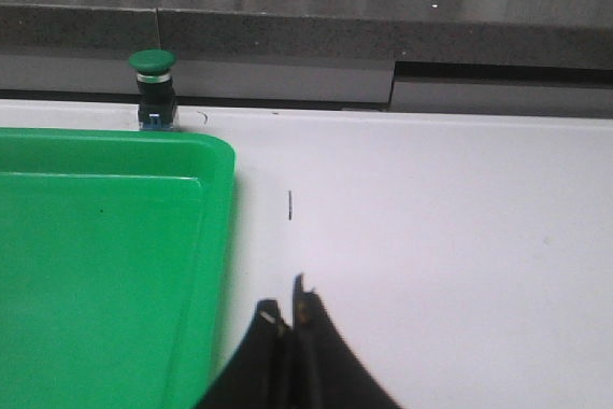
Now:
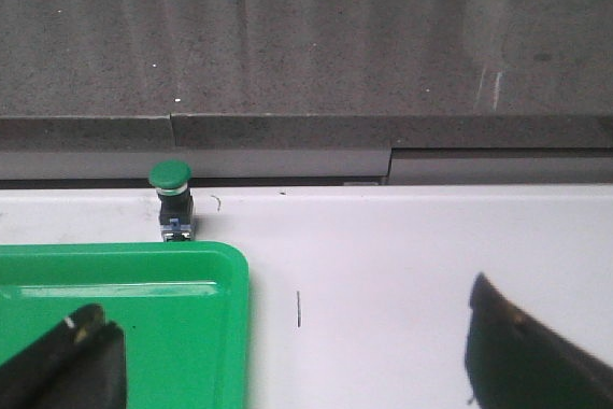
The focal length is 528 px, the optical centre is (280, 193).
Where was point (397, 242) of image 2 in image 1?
[400, 155]
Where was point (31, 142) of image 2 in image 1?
[3, 36]
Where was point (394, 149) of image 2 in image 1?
[398, 64]
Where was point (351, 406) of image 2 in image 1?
[347, 290]
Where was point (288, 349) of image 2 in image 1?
[276, 238]
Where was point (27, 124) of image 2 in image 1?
out of view
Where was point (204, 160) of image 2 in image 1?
[192, 73]
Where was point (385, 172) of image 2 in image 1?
[386, 99]
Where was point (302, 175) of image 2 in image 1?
[297, 97]
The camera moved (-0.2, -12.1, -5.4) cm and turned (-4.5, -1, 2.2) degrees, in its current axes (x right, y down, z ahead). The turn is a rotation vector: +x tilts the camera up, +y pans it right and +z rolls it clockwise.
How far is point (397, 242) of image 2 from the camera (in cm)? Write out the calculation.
Match in image 1: (400, 155)
Lens distortion: small
Without the rotation = (400, 155) rotated by (4.5, 1, -2.2) degrees = (409, 108)
Shift in y = 108 - 242 = -134 px
Pixels from centre = 108 - 193 = -85 px
Depth = (focal length * move down - pixels from centre * move ahead) / shift = (528 * (-12.1) - (-85) * (-5.4)) / (-134) = (-6388.8 - 459) / (-134) = -6847.8 / (-134) = 51.1 cm
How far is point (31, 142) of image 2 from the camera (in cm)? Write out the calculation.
Match in image 1: (3, 36)
Lens distortion: small
Without the rotation = (3, 36) rotated by (4.5, 1, -2.2) degrees = (1, 2)
Shift in y = 2 - 142 = -140 px
Pixels from centre = 2 - 193 = -191 px
Depth = (focal length * move down - pixels from centre * move ahead) / shift = (528 * (-12.1) - (-191) * (-5.4)) / (-140) = (-6388.8 - 1031.4) / (-140) = -7420.2 / (-140) = 53.0 cm
